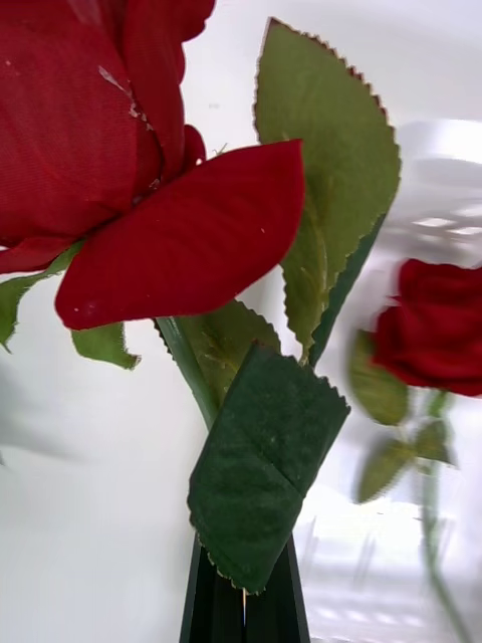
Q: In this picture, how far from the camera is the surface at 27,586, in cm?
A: It's 29.6 cm away.
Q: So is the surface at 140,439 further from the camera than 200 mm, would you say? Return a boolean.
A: true
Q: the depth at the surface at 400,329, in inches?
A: Somewhere near 9.5 in.
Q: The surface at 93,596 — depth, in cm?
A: I'd estimate 30.2 cm.
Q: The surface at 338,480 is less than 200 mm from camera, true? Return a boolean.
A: false
